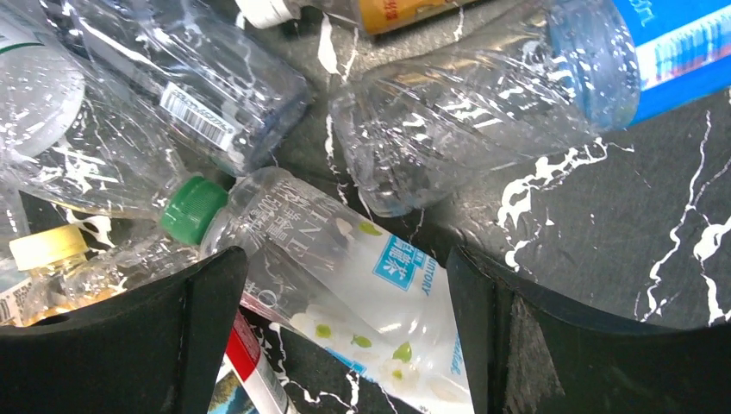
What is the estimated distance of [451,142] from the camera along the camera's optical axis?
0.447ft

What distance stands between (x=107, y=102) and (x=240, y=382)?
150 millimetres

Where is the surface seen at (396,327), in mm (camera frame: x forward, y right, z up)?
(160, 13, -50)

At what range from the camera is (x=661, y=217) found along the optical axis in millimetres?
197

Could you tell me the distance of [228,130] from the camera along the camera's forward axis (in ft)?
0.473

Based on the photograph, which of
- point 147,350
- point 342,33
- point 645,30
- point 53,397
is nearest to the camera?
point 53,397

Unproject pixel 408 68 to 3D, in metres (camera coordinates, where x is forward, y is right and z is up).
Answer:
(0.141, 0.016, 0.054)

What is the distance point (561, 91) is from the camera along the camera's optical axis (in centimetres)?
12.6

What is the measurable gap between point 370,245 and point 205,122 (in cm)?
8.4

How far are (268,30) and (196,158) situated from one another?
7.9cm

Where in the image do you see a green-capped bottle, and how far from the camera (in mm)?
(116, 159), 164 mm

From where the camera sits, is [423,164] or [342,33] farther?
[342,33]

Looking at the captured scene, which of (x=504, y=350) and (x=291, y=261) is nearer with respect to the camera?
(x=504, y=350)

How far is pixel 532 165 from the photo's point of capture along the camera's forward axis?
0.193m

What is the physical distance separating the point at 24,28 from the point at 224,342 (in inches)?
6.06

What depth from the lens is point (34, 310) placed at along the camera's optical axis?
0.200m

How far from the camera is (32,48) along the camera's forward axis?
6.11 inches

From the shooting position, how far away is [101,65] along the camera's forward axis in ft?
0.475
